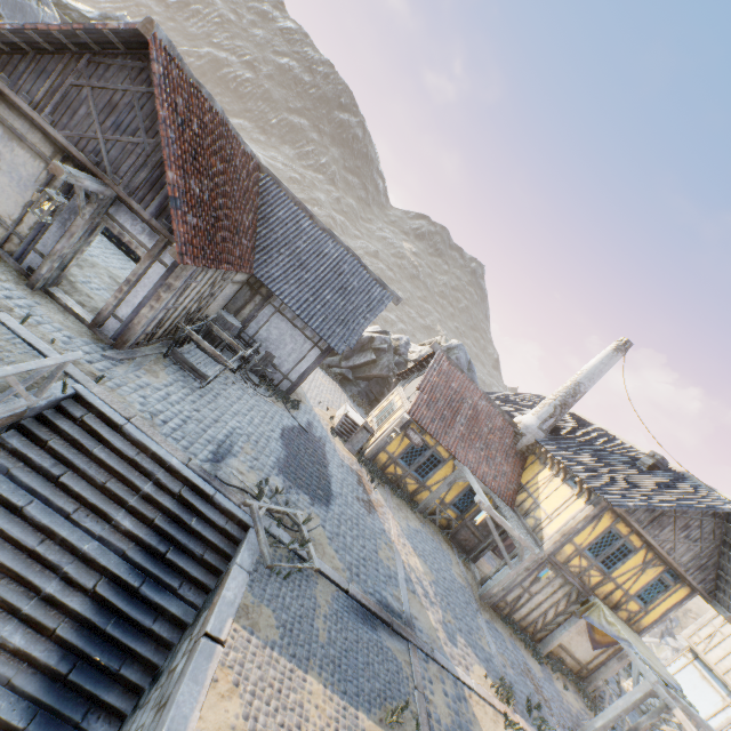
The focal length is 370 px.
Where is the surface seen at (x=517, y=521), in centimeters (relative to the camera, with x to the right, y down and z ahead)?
(615, 629, 1474)

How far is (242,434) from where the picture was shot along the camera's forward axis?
10266 millimetres

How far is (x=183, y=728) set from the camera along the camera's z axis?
4.34 m

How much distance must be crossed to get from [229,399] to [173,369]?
1827mm

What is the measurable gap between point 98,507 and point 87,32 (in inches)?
347

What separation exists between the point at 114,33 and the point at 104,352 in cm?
634

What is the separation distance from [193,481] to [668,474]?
17060mm

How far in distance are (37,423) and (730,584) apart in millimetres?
21153

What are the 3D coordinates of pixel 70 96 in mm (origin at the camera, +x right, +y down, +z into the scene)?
(-6119, -5574, 7574)

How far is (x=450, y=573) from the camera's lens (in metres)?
13.6

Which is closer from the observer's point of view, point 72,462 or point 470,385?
point 72,462

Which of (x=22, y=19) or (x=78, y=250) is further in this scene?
(x=22, y=19)

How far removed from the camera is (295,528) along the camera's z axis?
8797mm

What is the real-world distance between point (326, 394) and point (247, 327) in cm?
656

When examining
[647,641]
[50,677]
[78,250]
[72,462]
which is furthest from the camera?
[647,641]

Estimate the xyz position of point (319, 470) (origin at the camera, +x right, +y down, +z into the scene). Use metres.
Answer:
(-1.53, 3.46, 12.10)

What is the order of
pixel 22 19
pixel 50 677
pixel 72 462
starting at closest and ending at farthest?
1. pixel 50 677
2. pixel 72 462
3. pixel 22 19

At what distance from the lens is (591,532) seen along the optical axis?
524 inches

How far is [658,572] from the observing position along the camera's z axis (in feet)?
45.2

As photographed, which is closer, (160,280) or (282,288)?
(160,280)

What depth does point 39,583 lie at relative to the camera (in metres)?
5.61

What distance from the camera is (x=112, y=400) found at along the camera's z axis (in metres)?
7.46

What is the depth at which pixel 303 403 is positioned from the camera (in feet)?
51.8
